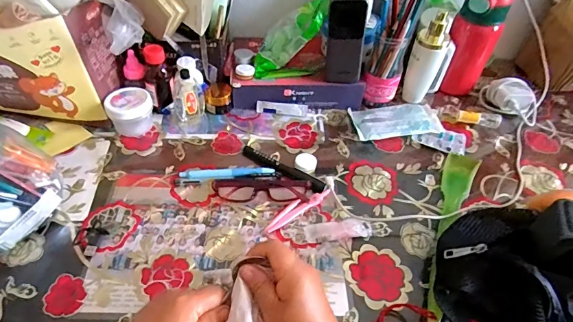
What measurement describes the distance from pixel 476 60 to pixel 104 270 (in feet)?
2.100

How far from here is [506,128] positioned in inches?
26.51

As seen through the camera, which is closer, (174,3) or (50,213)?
(50,213)

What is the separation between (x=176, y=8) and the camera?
0.536m

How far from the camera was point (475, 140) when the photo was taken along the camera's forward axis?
2.051 feet

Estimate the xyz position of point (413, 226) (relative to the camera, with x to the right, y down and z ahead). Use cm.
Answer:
(16.3, 8.6, 50.0)

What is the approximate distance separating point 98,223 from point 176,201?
10.1 centimetres

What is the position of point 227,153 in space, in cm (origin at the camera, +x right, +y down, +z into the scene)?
(-9.0, -1.1, 58.0)

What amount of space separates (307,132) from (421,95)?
0.686 ft

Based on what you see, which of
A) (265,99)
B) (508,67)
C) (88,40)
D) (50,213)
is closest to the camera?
(50,213)

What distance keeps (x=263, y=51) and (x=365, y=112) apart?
0.194 meters

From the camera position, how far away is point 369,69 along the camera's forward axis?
643 millimetres

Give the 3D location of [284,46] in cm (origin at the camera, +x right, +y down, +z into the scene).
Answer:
(-0.5, -18.2, 62.9)

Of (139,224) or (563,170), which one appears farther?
(563,170)

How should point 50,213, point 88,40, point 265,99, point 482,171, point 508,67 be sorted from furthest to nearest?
point 508,67 → point 265,99 → point 482,171 → point 88,40 → point 50,213

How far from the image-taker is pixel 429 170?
571 millimetres

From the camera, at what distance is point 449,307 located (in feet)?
1.363

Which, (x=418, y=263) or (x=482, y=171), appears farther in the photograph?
(x=482, y=171)

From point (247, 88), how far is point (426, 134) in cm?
29.2

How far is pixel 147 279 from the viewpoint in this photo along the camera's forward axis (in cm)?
42.7

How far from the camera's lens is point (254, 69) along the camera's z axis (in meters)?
0.633

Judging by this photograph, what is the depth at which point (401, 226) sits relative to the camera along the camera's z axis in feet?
1.640

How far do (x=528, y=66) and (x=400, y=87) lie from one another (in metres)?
0.267
